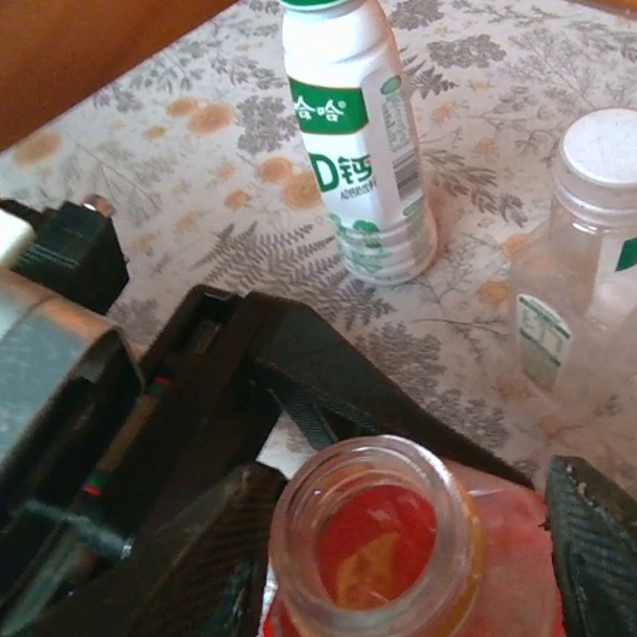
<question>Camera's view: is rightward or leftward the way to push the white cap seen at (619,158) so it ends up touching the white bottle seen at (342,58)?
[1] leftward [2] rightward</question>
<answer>1</answer>
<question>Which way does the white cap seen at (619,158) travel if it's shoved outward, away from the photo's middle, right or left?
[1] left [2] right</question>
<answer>2</answer>
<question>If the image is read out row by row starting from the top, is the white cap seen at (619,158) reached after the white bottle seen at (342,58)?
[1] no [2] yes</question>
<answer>2</answer>
